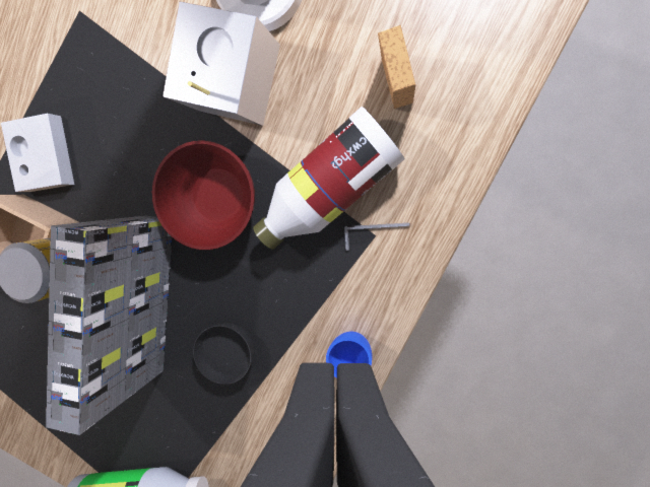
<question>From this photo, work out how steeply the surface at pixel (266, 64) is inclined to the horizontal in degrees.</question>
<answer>90°</answer>
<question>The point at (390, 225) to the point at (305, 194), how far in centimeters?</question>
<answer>10.1 cm</answer>
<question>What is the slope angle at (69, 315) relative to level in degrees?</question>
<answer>0°</answer>
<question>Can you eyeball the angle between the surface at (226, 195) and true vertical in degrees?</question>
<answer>90°</answer>
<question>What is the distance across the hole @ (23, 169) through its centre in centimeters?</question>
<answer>1.2 cm</answer>
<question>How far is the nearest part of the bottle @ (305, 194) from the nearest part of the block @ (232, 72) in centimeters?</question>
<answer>6.1 cm</answer>
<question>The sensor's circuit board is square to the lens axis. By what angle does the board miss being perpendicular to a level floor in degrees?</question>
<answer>78°</answer>
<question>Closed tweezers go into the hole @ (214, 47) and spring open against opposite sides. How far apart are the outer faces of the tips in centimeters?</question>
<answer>3.4 cm</answer>
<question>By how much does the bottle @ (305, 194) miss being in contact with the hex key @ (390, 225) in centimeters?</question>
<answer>2.0 cm</answer>
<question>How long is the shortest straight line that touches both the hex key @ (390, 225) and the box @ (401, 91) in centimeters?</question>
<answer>11.3 cm</answer>
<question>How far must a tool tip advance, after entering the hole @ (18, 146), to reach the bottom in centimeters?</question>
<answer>1.0 cm</answer>
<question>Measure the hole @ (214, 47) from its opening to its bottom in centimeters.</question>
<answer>0.4 cm</answer>
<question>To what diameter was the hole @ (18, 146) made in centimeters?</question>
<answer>2.3 cm</answer>
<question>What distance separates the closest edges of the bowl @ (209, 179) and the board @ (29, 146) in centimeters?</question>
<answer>12.5 cm</answer>
